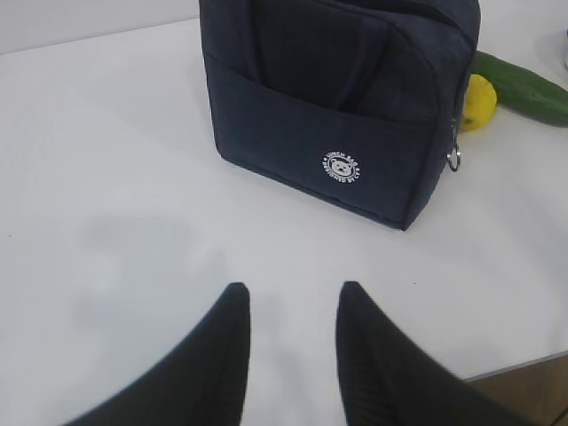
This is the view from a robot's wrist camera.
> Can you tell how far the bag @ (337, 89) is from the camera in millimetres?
324 mm
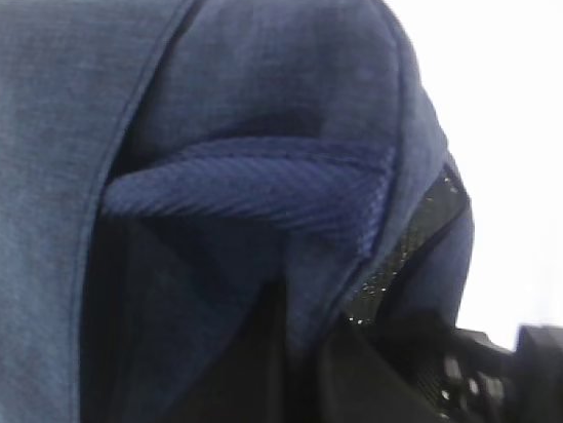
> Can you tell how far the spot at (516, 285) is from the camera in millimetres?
499 mm
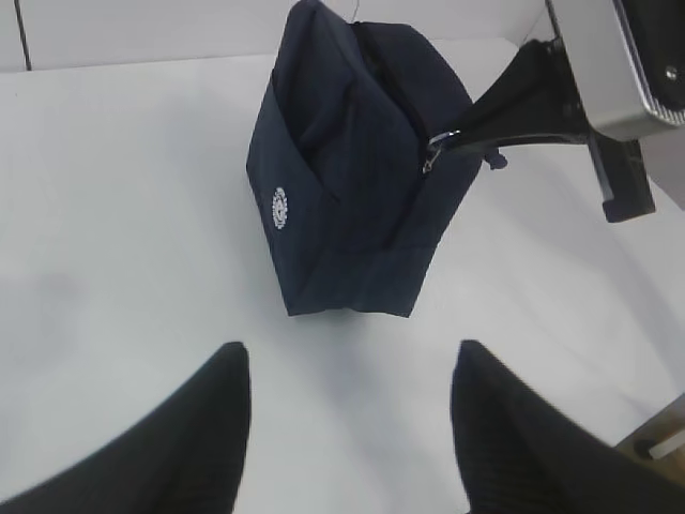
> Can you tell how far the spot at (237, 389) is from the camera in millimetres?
102 mm
